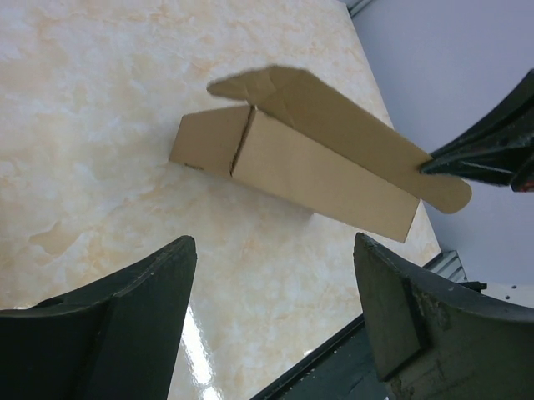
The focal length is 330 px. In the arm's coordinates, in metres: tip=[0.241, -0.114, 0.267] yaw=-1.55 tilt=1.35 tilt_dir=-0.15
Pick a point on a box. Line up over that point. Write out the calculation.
Box: at (301, 145)
Where the gripper would land: (125, 298)
Offset right in the image ≈ 0.079 m
Offset up in the image ≈ 0.119 m
Image right, in the arm's axes = (cos(yaw), sin(yaw)) = (cos(-1.55), sin(-1.55)) = (0.021, -1.000)
Image up, in the arm's axes = (-sin(yaw), cos(yaw)) = (1.000, 0.021)
Move = offset right * image right + offset up * image up = 0.079 * (0.021, -1.000) + 0.119 * (1.000, 0.021) = (0.121, -0.077) m
New position = tip + move = (0.241, -0.114) + (0.121, -0.077) = (0.362, -0.191) m
Distance to move = sqrt(0.121^2 + (-0.077)^2) = 0.143 m
Lined up to begin with (within 0.02 m)? 0.143 >= 0.02, so no
